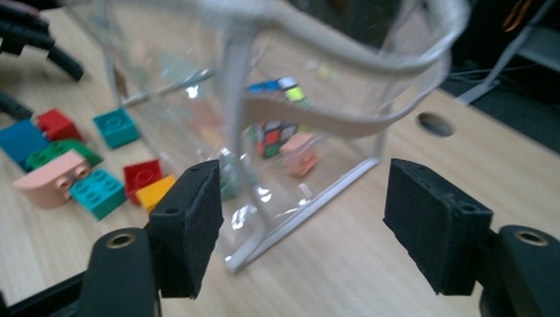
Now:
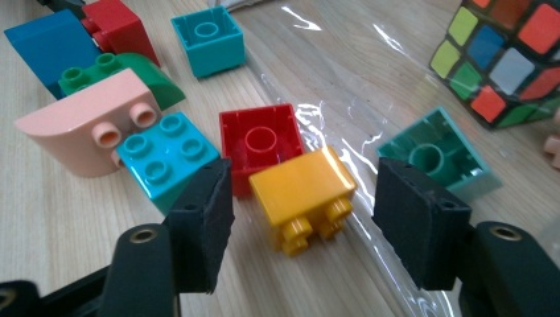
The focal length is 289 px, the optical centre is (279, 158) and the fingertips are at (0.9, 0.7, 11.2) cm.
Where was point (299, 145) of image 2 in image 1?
[161, 177]
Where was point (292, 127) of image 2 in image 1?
[159, 169]
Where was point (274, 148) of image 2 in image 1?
[150, 179]
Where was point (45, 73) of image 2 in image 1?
[17, 156]
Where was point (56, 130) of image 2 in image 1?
[36, 184]
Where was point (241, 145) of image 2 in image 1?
[134, 180]
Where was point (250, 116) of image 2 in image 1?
[138, 166]
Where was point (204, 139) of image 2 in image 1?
[115, 180]
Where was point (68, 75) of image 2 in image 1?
[34, 156]
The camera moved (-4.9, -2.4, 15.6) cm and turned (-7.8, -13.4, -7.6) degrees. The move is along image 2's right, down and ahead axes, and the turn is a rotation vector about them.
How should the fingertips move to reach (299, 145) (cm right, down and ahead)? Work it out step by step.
Same point in image 1: (161, 177)
Lens distortion: small
With the camera's turn undone = (161, 177) rotated by (7.8, 13.4, 7.6) degrees = (235, 127)
Parallax in x = 235 - 299 = -64 px
Pixels from centre = 235 - 279 = -44 px
Depth = (focal length * move right - pixels from centre * move ahead) / parallax = (289 * (-4.9) - (-44) * 15.6) / (-64) = (-1416.1 - (-686.4)) / (-64) = -729.7 / (-64) = 11.4 cm
Right of the camera = (x - centre x) * depth / focal length = (299 - 279) * 11.4 / 289 = 0.8 cm
Down from the camera = (y - centre y) * depth / focal length = (145 - 158) * 11.4 / 289 = -0.5 cm
Offset = (right, down, depth) - fingertips = (0.8, -0.5, 11.4) - (0.9, 0.7, 11.2) = (-0.1, -1.2, 0.2) cm
Between the fingers? maybe
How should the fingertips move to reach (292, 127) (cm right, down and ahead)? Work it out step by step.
Same point in image 1: (159, 169)
Lens distortion: small
With the camera's turn undone = (159, 169) rotated by (7.8, 13.4, 7.6) degrees = (234, 119)
Parallax in x = 234 - 292 = -58 px
Pixels from centre = 234 - 279 = -45 px
Depth = (focal length * move right - pixels from centre * move ahead) / parallax = (289 * (-4.9) - (-45) * 15.6) / (-58) = (-1416.1 - (-702)) / (-58) = -714.1 / (-58) = 12.3 cm
Right of the camera = (x - centre x) * depth / focal length = (292 - 279) * 12.3 / 289 = 0.6 cm
Down from the camera = (y - centre y) * depth / focal length = (127 - 158) * 12.3 / 289 = -1.3 cm
Offset = (right, down, depth) - fingertips = (0.6, -1.3, 12.3) - (0.9, 0.7, 11.2) = (-0.3, -2.0, 1.1) cm
Between the fingers? no
